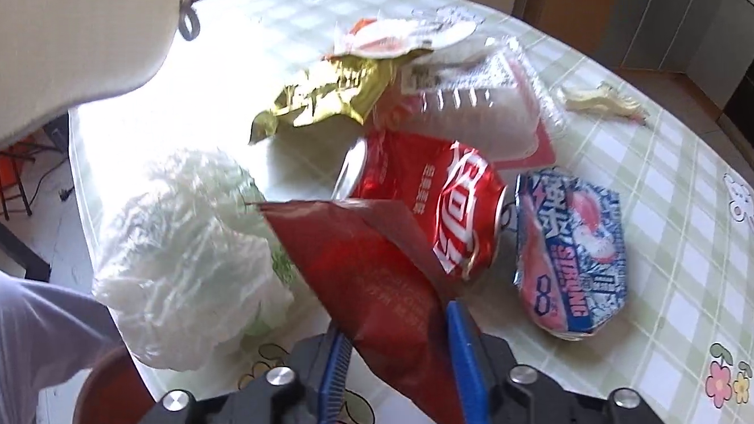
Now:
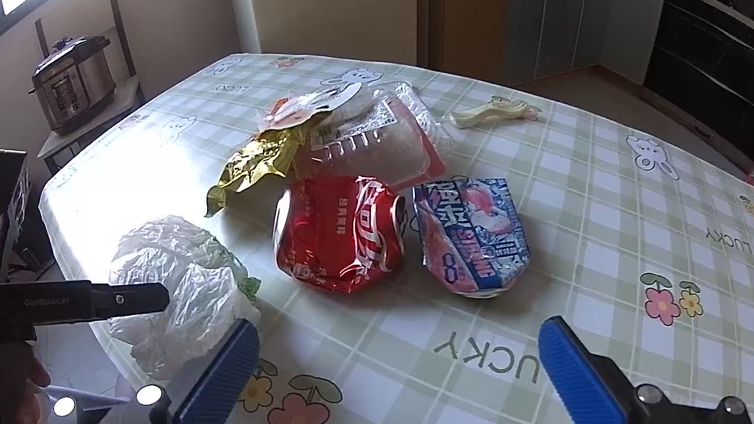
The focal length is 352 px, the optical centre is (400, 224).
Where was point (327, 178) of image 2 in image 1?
[414, 135]
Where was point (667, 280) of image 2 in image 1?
[730, 357]
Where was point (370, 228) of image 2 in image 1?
[464, 222]
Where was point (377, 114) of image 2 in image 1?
[491, 69]
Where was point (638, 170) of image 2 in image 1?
[730, 218]
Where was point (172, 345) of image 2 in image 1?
[169, 332]
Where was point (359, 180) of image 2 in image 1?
[454, 147]
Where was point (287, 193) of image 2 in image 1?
[361, 143]
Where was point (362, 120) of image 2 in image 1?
[469, 71]
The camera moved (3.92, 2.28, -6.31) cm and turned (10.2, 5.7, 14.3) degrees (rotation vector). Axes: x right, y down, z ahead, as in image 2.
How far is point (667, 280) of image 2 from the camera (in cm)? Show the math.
Match in image 1: (730, 357)
Lens distortion: too large to triangulate
Depth by eye ≈ 25.7 cm
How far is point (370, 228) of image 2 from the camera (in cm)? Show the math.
Match in image 1: (464, 222)
Lens distortion: small
Corrected for the turn = (464, 222) rotated by (-10.2, -5.7, -14.3) degrees = (434, 273)
Disparity in x = 434 - 370 = 64 px
Pixels from centre = 434 - 400 = 34 px
Depth = (focal length · move right - pixels from centre · move ahead) / disparity = (352 · 3.92 - 34 · (-6.31)) / 64 = (1379.84 - (-214.54)) / 64 = 1594.38 / 64 = 24.9 cm
